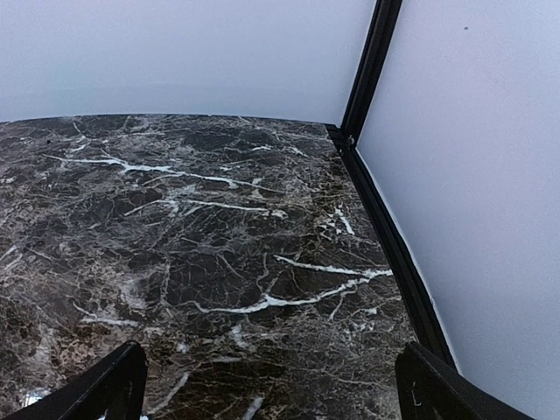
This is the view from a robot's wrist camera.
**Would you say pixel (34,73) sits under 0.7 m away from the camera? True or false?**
True

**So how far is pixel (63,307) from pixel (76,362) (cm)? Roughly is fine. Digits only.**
5

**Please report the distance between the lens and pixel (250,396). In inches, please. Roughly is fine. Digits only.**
7

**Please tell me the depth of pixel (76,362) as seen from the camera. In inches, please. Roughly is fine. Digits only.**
7

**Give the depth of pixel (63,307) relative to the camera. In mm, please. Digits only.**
195

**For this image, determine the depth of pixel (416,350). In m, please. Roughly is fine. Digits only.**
0.08

